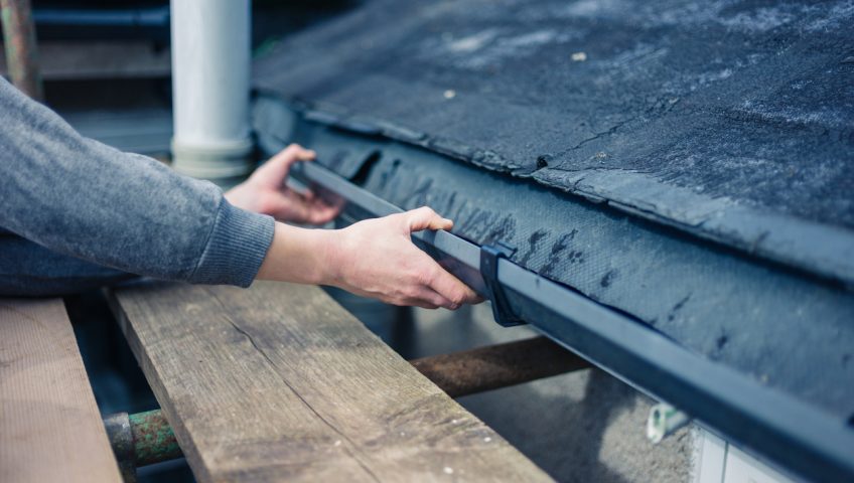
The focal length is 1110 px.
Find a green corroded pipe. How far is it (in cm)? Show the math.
Pixel: (141, 440)
Edges: (107, 434), (179, 447)
Apparent size = √((179 − 107)² + (447 − 434)²) = 73 px
True size ≈ 6.5 cm
Distance = focal length × true size ÷ apparent size = 1110 × 6.5 ÷ 73 = 98.8 cm
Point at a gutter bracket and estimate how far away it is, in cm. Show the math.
Pixel: (494, 285)
Edges: (490, 245), (506, 326)
Apparent size = √((506 − 490)² + (326 − 245)²) = 83 px
True size ≈ 7.2 cm
Distance = focal length × true size ÷ apparent size = 1110 × 7.2 ÷ 83 = 96.3 cm
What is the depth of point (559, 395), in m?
1.319
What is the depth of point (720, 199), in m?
0.873
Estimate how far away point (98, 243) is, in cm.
97.6
